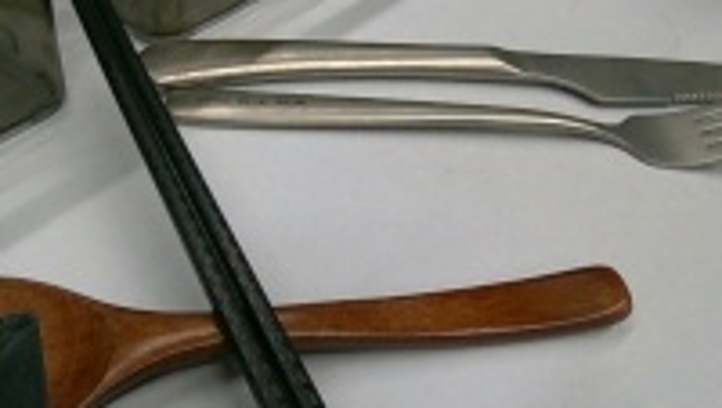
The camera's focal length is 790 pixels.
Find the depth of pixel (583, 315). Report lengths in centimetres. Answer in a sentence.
Pixel (583, 315) has a depth from the camera of 18.0 centimeters.
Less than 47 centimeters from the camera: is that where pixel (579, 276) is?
Yes
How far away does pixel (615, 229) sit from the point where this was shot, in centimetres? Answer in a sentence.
Seen from the camera, pixel (615, 229) lies at a depth of 21.1 centimeters.
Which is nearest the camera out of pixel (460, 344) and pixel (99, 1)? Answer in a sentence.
Of pixel (99, 1) and pixel (460, 344), the one nearer the lens is pixel (460, 344).
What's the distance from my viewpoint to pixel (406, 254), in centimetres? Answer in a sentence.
The camera sees pixel (406, 254) at a depth of 19.5 centimeters.
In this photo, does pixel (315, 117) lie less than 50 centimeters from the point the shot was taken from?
Yes
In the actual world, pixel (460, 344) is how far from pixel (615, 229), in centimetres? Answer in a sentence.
Measured in 3D, the distance from pixel (460, 344) to pixel (615, 229) is 6.2 centimeters.
